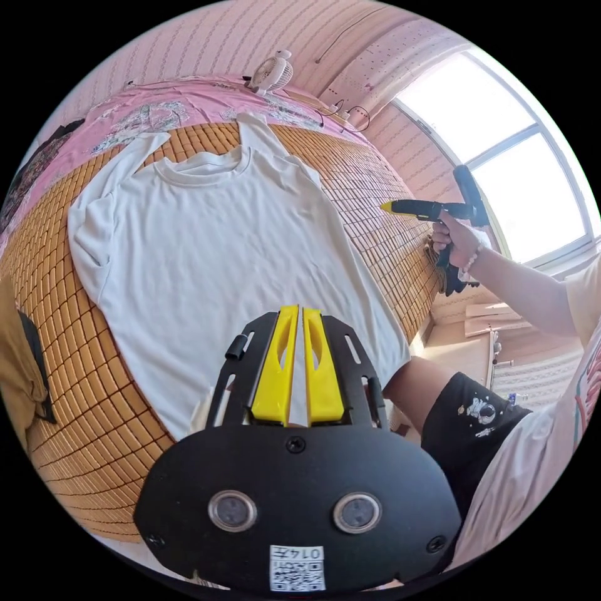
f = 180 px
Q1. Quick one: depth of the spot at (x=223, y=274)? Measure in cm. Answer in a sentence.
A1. The distance between the lens and the spot at (x=223, y=274) is 25.3 centimeters.

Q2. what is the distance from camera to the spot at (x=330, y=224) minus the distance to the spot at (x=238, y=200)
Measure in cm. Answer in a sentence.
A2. Along the viewing axis, the spot at (x=330, y=224) lies beyond the spot at (x=238, y=200) by 8.6 centimeters.

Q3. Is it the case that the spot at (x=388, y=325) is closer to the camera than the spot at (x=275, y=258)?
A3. no

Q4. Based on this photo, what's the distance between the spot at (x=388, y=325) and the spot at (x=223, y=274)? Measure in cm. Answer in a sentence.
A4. The spot at (x=223, y=274) lies at a distance from the spot at (x=388, y=325) of about 37.4 centimeters.

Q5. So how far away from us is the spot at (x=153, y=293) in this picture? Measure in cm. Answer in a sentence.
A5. The spot at (x=153, y=293) appears at a camera distance of 19.6 centimeters.

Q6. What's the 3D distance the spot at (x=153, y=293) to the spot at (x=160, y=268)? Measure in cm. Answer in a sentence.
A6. The distance from the spot at (x=153, y=293) to the spot at (x=160, y=268) is 4.0 centimeters.

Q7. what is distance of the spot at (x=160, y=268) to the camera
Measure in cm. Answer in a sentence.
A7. Looking through the camera, the spot at (x=160, y=268) is about 20.7 centimeters away.

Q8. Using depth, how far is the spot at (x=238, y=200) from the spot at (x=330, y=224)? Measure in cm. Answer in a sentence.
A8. As the crow flies, the spot at (x=238, y=200) to the spot at (x=330, y=224) is 21.0 centimeters.

